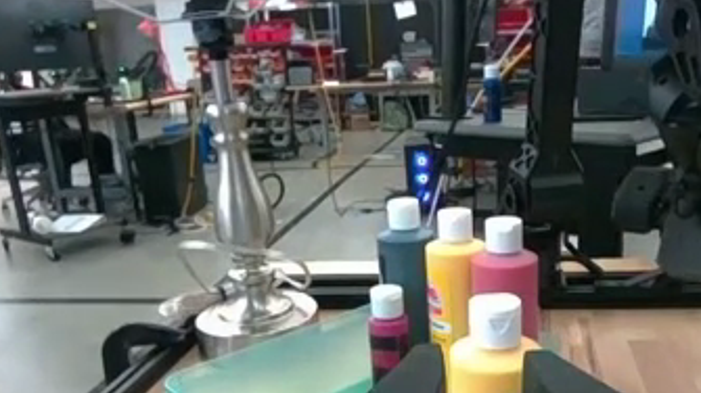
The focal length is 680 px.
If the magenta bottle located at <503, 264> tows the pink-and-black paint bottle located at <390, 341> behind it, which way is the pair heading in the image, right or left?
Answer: right
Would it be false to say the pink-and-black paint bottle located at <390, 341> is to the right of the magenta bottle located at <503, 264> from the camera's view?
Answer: yes
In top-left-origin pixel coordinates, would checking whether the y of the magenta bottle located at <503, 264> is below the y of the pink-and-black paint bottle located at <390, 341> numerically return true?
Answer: yes
